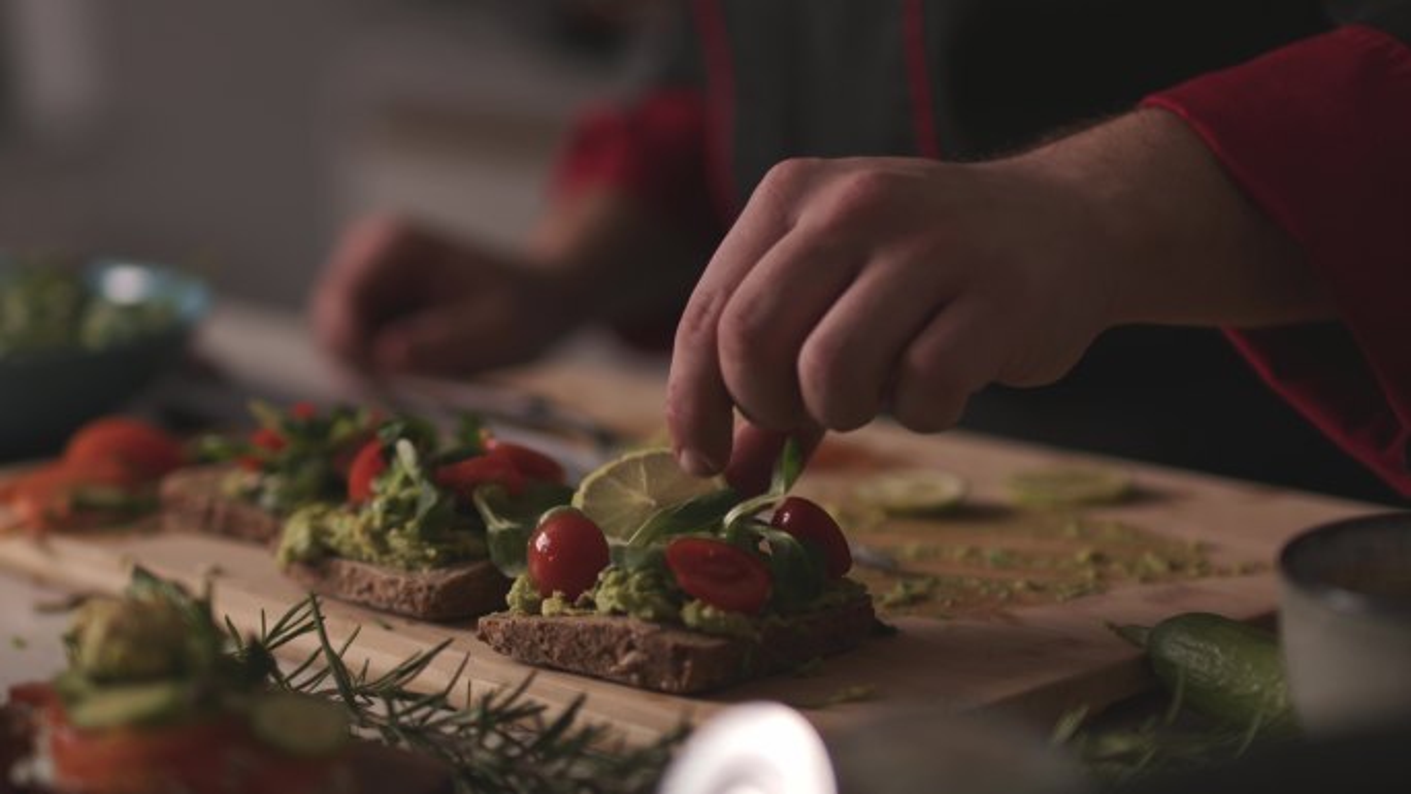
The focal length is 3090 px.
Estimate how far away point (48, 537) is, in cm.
102.5
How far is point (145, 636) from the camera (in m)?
0.701
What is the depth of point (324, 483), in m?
0.985
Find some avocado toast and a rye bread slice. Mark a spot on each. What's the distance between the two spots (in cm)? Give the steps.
Avocado toast: pixel (679, 580), depth ≈ 82.4 cm
Rye bread slice: pixel (675, 646), depth ≈ 81.6 cm
Gap in the image plane ≈ 1.7 cm
Depth gap = 82.4 - 81.6 = 0.8 cm
Total distance = √(gap in the image plane² + depth gap²) = √(1.7² + 0.8²) = 1.9 cm
